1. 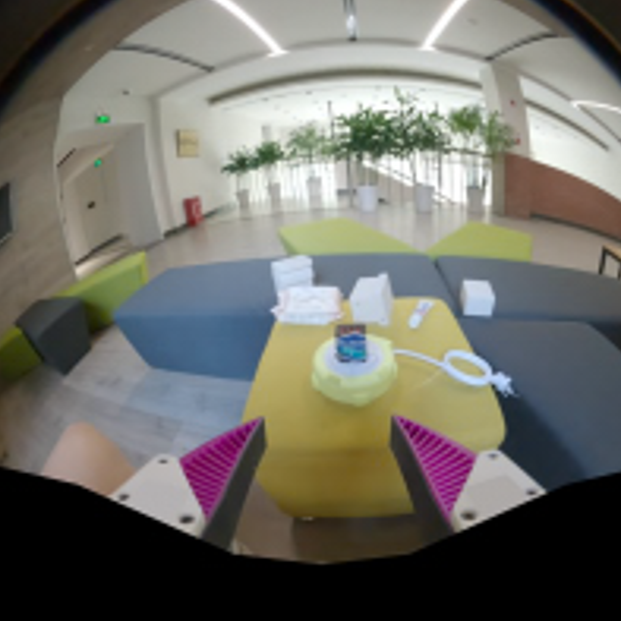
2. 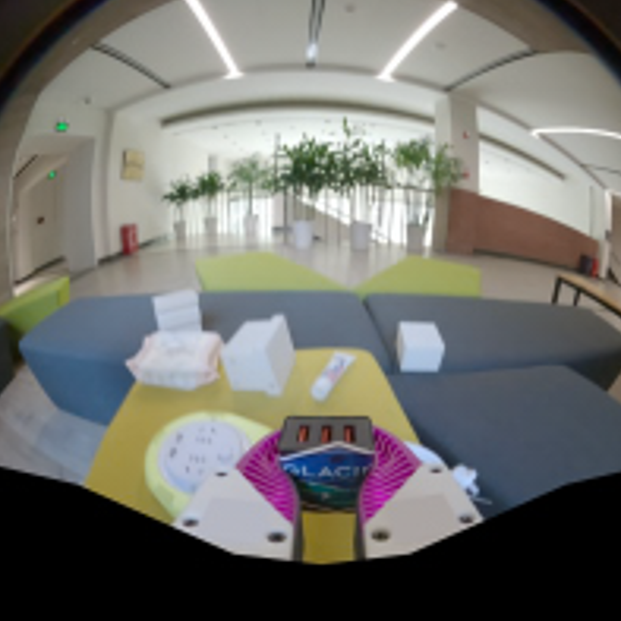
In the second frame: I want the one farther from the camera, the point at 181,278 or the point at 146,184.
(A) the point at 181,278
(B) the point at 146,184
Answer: B
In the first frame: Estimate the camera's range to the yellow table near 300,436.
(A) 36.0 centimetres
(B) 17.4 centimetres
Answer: A
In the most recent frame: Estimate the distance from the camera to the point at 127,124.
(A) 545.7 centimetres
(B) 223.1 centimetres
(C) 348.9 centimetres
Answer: C
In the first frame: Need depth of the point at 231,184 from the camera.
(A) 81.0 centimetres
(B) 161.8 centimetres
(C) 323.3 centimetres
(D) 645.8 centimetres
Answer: D
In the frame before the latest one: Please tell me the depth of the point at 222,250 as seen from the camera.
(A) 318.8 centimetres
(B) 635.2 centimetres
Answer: A
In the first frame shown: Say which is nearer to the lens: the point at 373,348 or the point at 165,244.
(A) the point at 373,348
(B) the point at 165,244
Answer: A
